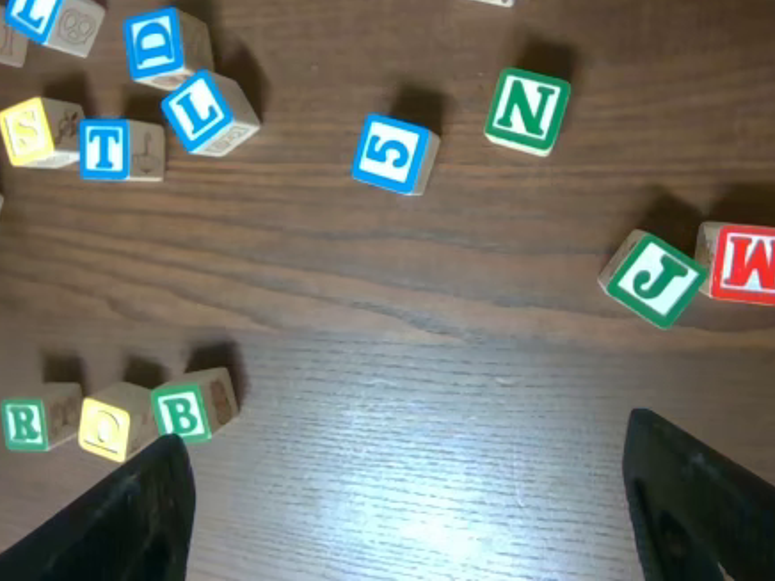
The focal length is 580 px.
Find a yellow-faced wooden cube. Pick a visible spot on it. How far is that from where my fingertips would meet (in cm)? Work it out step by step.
Where the fingertips would meet: pixel (389, 470), depth ≈ 9.5 cm
Yellow-faced wooden cube: pixel (38, 125), depth ≈ 30.3 cm
Forward = object depth − fingertip depth = 30.3 − 9.5 = 20.8 cm
Right of the fingertips ≈ -18.7 cm
Down from the fingertips ≈ -10.5 cm
Total distance = √(forward² + right² + down²) = √(20.8² + (-18.7)² + (-10.5)²) = 29.9 cm
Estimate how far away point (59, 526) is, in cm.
6.5
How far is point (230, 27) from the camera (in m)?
0.303
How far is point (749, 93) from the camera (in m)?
0.247
